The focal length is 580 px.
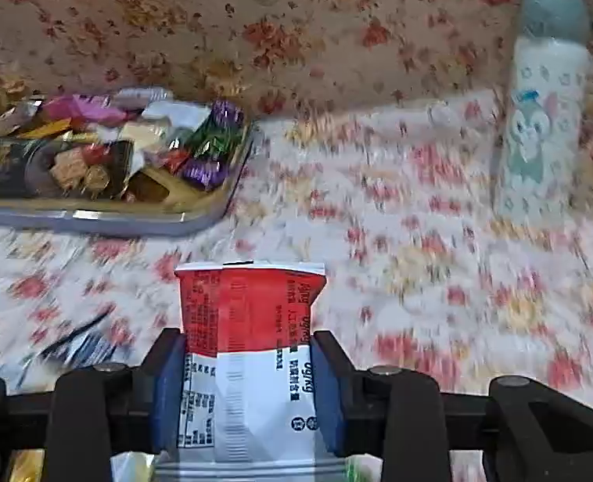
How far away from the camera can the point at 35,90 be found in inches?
23.72

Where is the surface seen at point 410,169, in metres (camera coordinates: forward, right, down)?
(0.543, 0.108, -0.066)

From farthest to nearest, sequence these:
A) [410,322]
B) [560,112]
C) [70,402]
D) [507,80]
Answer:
[507,80] → [560,112] → [410,322] → [70,402]

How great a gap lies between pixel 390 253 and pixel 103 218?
0.723ft

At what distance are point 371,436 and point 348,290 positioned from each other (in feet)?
1.023

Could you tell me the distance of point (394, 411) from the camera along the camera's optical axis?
0.084 metres

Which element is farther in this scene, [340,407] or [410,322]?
[410,322]

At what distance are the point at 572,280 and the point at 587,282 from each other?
13mm

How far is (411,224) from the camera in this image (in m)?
0.456

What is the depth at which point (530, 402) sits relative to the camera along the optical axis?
8.4 centimetres

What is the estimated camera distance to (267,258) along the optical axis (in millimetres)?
433

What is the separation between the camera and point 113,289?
40.6 cm

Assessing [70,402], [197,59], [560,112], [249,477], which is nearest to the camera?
[70,402]

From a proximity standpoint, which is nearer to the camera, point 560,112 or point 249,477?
point 249,477

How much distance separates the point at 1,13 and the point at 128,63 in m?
0.159

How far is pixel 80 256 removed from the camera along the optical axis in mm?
431

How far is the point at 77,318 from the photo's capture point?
382 millimetres

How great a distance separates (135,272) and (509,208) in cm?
30.3

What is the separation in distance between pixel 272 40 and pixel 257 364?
1.444ft

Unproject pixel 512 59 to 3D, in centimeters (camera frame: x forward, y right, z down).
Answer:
(49.7, 20.2, -16.4)

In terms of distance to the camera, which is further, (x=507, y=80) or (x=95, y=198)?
(x=507, y=80)

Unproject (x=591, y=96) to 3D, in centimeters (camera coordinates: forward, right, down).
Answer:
(45.5, 26.0, -12.1)

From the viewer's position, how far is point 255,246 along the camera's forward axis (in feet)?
1.461
